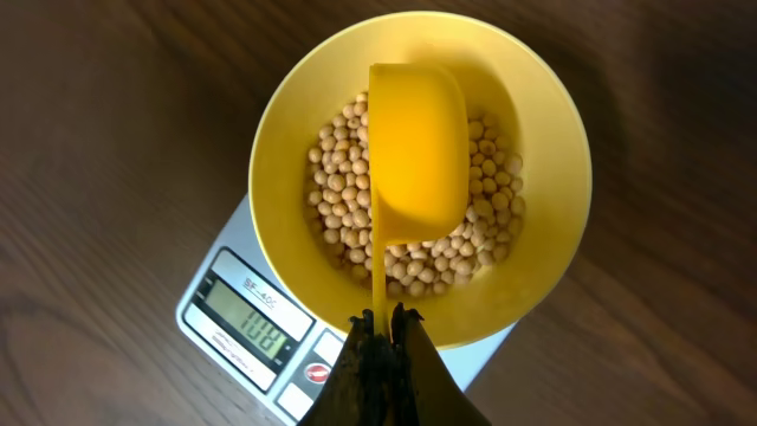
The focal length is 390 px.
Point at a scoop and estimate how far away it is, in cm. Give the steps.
Location: (419, 122)
Endpoints: (371, 200), (466, 198)
Size in the image = √((466 - 371)² + (200 - 198)²) = 95 px
Real size ≈ 3.0 cm
Depth = focal length · real size / size in the image = 390 · 3.0 / 95 = 12.3 cm
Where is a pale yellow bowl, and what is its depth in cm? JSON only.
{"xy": [511, 84], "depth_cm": 13.8}
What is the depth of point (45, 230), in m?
0.26
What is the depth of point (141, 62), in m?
0.25
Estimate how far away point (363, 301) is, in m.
0.15
